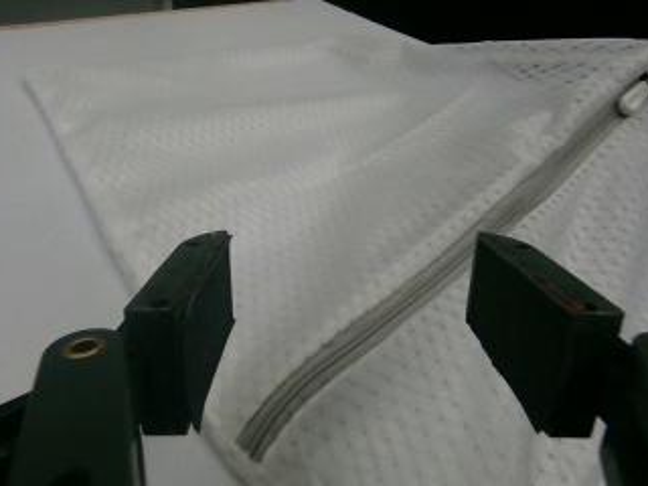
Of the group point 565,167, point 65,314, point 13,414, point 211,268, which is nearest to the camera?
point 13,414

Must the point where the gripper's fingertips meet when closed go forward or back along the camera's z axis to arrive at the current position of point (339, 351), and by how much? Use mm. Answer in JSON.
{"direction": "forward", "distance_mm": 52}

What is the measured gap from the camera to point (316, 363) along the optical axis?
160 mm

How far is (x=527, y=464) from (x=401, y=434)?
0.146 ft

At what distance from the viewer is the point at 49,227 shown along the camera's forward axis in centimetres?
19.5

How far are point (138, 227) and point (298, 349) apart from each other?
9.8cm

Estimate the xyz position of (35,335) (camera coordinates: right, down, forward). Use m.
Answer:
(-0.105, 0.034, 0.155)

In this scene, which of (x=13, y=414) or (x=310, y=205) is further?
(x=310, y=205)

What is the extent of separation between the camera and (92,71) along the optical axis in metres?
0.315

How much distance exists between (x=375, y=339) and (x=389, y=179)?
0.393ft

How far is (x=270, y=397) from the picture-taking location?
14.8 centimetres

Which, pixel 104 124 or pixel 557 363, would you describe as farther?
pixel 104 124

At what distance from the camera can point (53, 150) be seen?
238mm

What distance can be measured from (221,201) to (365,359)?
0.112 m

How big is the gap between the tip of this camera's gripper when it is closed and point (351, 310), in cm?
6.6

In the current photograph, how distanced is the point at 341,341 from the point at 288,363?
0.073ft

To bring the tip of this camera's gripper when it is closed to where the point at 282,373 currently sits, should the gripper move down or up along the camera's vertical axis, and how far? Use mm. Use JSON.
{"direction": "down", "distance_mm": 39}

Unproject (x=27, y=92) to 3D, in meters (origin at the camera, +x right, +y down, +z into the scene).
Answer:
(-0.195, -0.099, 0.281)

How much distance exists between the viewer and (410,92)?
0.369 meters

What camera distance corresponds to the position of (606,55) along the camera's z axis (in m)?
0.237

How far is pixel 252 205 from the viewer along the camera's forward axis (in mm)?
227

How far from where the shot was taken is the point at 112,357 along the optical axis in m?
0.062

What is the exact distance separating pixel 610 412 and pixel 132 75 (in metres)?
0.343

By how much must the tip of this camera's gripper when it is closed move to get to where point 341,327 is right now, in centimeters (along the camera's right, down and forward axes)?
(0.1, 2.5, 5.6)

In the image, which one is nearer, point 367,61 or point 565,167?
point 565,167

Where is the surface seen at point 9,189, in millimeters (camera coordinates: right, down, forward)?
(-155, -26, 210)

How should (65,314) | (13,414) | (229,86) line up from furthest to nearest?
(229,86) > (65,314) > (13,414)
